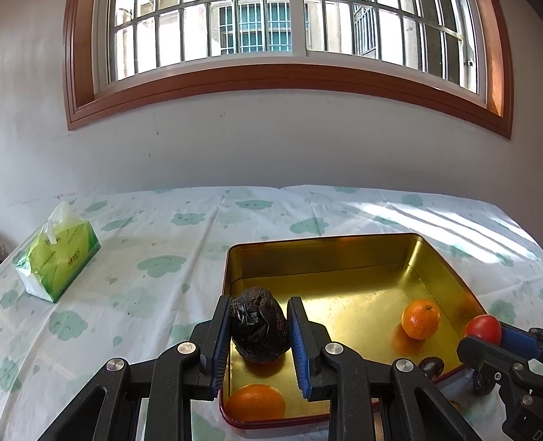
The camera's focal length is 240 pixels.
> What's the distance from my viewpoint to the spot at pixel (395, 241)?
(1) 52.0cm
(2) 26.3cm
(2)
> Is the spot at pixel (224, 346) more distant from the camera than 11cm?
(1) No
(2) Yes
(1)
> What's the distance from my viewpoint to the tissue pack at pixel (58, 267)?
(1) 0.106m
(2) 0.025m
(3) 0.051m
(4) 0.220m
(4)
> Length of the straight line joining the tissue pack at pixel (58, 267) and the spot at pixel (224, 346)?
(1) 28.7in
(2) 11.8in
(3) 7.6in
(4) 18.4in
(2)
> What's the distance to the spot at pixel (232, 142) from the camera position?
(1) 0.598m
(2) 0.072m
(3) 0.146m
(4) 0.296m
(1)
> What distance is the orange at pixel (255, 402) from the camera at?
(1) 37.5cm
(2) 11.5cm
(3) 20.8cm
(2)
